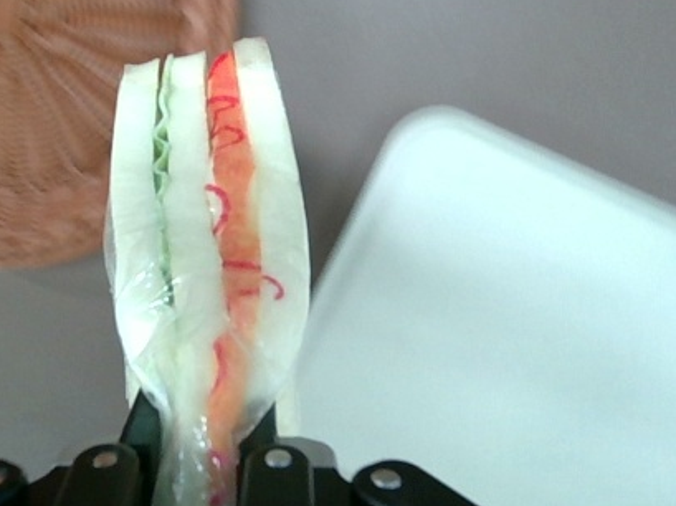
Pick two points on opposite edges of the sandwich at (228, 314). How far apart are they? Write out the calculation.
Actual size ≈ 4.3 cm
Endpoints: (118, 326), (307, 306)
Size in the image = sqrt((307 - 118)^2 + (326 - 306)^2) = 190 px
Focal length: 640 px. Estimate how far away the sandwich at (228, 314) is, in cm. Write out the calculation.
Distance from the camera = focal length * actual size / size in the image = 640 * 4.3 / 190 = 14.5 cm
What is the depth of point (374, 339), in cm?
41.6
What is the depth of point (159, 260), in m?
0.15
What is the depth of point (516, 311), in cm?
40.2
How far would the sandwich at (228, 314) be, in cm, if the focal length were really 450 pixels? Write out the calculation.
Distance from the camera = focal length * actual size / size in the image = 450 * 4.3 / 190 = 10.2 cm
